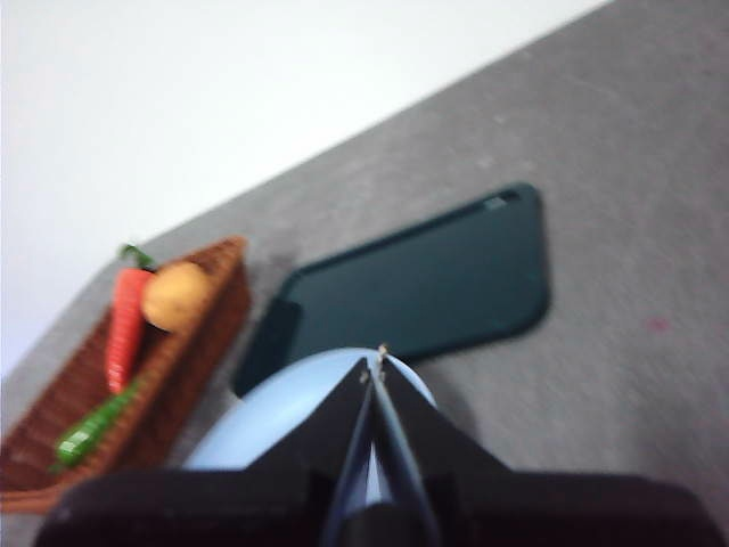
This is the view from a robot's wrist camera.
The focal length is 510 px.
- the blue plate @ (273, 421) side relative to gripper (left/right): Left
- the blue plate @ (273, 421) distance along gripper axis: 19.8 centimetres
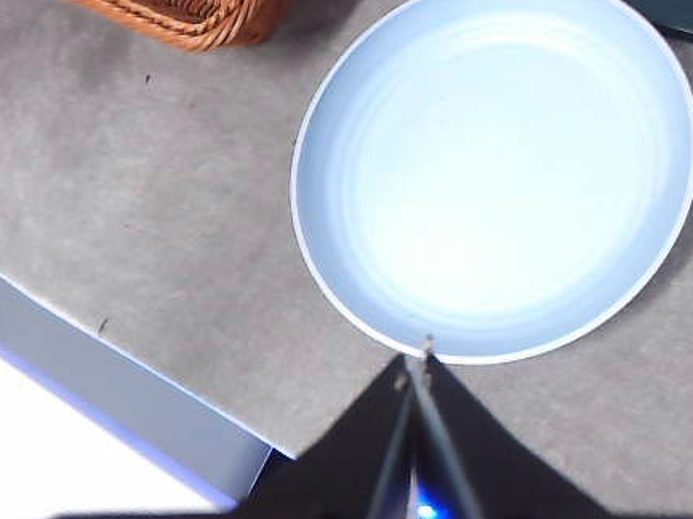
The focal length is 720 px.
- the light-blue plate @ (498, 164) side relative to gripper (left/right): Right
- the light-blue plate distance along gripper axis: 25.3 centimetres
